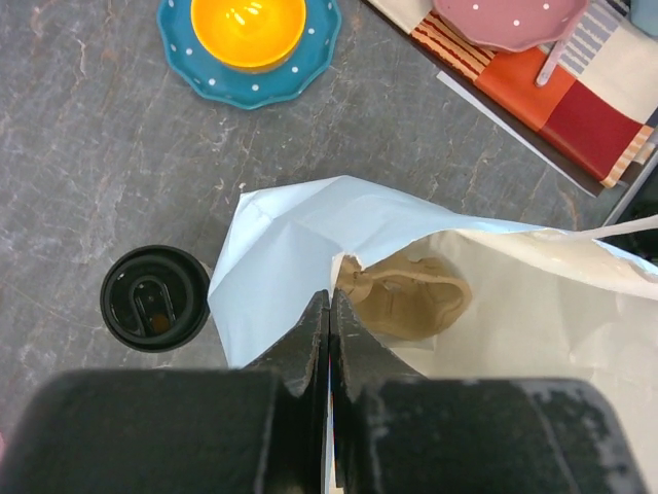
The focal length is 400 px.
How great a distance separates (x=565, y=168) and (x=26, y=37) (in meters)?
0.63

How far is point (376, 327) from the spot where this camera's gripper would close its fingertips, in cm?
26.9

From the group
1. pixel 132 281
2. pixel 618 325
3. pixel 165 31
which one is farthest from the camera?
pixel 165 31

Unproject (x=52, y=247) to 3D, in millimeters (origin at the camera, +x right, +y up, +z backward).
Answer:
(-310, 1, -439)

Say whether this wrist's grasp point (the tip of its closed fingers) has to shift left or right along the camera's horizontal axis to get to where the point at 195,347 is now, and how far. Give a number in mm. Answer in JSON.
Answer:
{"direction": "left", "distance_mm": 150}

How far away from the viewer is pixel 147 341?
31.5 cm

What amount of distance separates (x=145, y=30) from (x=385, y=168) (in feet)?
1.04

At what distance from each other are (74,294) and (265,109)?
29.4cm

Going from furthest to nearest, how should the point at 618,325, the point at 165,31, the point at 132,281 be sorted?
the point at 165,31
the point at 132,281
the point at 618,325

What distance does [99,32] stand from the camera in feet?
1.49

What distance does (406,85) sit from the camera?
1.521 ft

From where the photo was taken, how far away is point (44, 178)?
44.3 cm

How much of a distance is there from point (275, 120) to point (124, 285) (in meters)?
0.24

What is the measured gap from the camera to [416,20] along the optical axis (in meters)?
0.46

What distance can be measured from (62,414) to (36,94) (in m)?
0.55

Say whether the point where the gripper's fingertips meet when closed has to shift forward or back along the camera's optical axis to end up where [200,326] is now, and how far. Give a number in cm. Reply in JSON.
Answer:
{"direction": "forward", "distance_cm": 18.7}

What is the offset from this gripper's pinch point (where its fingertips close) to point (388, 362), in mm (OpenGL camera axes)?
(13, -5, 67)

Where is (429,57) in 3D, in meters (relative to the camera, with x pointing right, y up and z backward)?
(0.110, 0.223, -0.468)

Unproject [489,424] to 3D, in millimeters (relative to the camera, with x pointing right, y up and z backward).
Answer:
(12, -14, -31)

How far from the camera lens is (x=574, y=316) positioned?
0.956 ft

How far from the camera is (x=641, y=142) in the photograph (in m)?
0.46

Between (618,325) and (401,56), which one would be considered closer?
(618,325)

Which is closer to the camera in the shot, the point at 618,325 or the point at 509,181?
the point at 618,325

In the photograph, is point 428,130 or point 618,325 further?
point 428,130

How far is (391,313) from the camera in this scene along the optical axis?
41.2 cm

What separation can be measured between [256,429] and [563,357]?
321 millimetres

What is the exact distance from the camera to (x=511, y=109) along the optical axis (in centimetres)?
45.9
